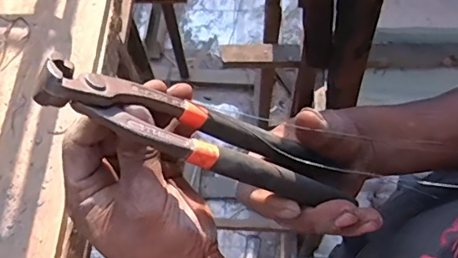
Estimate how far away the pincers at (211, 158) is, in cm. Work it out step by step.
Opposite edges: (38, 85), (356, 202)
Actual size ~ 20.5 cm
Apparent size = sqrt((356 - 38)**2 + (202 - 85)**2) = 339 px
Focal length ~ 490 px
Depth = focal length * actual size / apparent size = 490 * 20.5 / 339 = 29.6 cm
